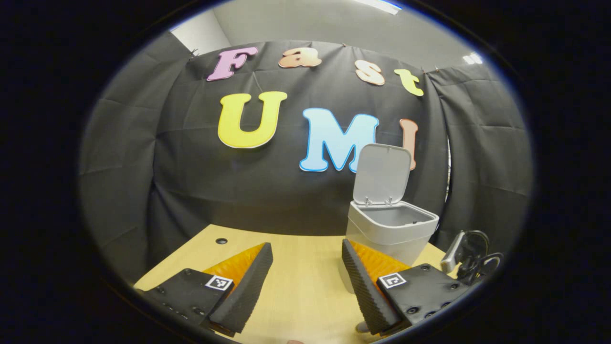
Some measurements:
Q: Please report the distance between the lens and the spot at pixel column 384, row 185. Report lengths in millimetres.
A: 479
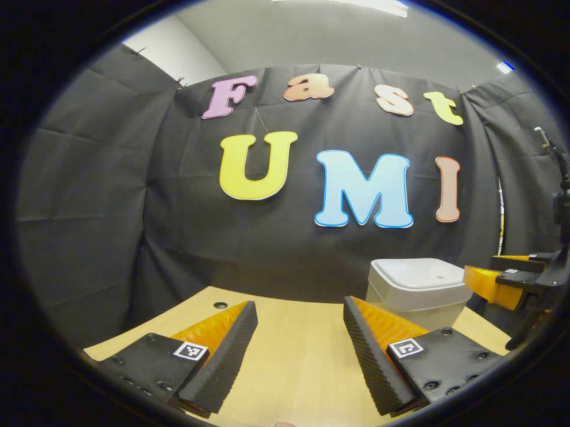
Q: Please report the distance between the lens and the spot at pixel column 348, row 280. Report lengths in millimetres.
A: 738
